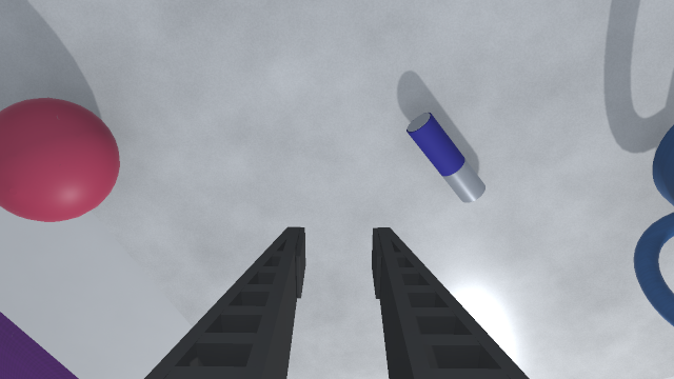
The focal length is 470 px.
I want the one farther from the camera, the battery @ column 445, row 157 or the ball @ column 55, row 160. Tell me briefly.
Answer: The battery, by depth.
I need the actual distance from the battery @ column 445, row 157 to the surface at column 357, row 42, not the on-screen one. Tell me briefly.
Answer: ~0.068 metres
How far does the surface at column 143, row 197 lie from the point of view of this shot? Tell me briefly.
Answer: Close to 0.258 metres.
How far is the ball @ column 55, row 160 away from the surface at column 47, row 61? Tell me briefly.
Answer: Approximately 0.061 metres.
